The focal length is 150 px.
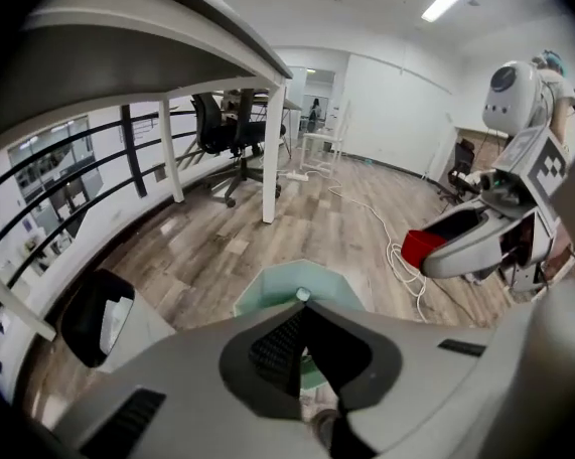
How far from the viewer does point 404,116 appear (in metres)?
2.039

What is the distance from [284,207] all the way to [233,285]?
61.7 centimetres

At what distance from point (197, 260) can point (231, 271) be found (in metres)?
0.171

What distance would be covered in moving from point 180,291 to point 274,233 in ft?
1.665

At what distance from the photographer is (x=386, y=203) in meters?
1.262

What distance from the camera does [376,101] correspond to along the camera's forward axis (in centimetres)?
206.6

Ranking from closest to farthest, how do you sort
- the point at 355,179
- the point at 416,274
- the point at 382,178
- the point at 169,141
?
1. the point at 416,274
2. the point at 169,141
3. the point at 355,179
4. the point at 382,178

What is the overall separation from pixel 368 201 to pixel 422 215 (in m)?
0.612

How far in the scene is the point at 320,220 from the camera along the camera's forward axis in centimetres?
93.9

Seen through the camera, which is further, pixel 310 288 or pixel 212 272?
pixel 212 272

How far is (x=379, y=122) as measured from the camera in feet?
7.486

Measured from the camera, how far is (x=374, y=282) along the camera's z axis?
59.9cm

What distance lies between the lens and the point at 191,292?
510 millimetres

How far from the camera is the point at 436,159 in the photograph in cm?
219.4

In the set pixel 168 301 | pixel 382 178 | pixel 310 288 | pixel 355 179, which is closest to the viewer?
pixel 310 288

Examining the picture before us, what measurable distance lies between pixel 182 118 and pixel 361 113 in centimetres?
293.9

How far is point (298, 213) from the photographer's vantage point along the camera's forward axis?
3.196 feet

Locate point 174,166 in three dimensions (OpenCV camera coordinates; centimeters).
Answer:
(-72.4, -39.5, 82.5)

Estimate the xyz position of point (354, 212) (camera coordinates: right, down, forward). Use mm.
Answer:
(497, -123, 1062)

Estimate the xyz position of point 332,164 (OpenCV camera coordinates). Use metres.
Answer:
(0.491, -0.718, 1.557)

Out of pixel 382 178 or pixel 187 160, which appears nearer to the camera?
pixel 187 160

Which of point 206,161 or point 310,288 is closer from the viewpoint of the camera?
point 310,288

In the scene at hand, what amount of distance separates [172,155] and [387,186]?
7.179ft
